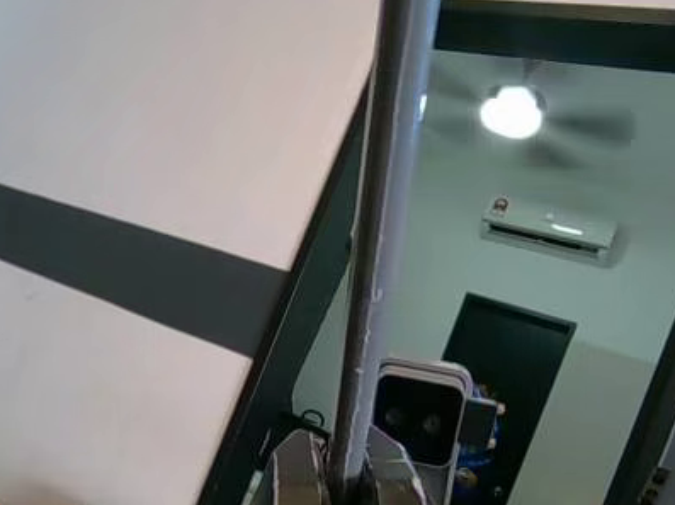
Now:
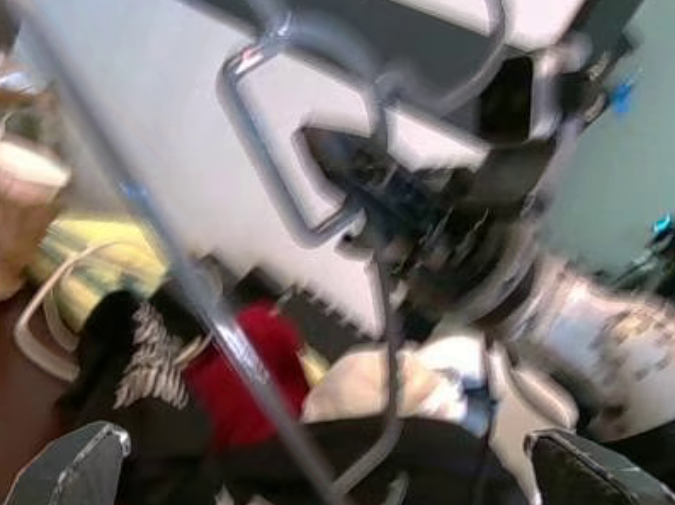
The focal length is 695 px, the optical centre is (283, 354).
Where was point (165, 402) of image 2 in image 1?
out of view
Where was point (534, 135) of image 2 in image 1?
moved
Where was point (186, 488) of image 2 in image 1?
out of view
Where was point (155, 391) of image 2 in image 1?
out of view
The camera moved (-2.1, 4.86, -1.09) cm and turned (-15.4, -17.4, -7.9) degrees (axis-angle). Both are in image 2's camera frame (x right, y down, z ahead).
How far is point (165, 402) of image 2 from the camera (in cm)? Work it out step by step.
In image 1: out of view, so can't triangulate
Depth ≈ 49.8 cm
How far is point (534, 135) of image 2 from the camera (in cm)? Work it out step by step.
In image 1: it moved, so can't triangulate
Depth ≈ 33.1 cm
